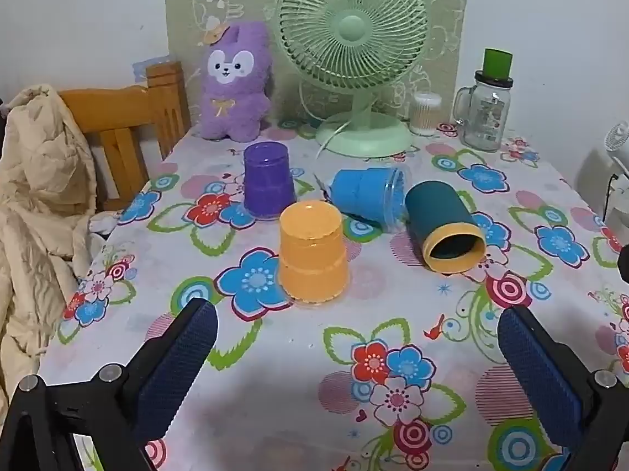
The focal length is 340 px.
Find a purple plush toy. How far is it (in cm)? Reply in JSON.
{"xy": [236, 64], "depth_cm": 53.8}
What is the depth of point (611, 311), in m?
0.290
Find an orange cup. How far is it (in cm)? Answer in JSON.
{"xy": [312, 261], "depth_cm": 27.7}
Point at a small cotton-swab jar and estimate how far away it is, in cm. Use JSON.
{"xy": [426, 103], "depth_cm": 61.2}
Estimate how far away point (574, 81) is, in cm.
67.2
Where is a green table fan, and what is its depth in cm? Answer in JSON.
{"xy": [352, 24], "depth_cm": 39.5}
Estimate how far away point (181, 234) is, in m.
0.376
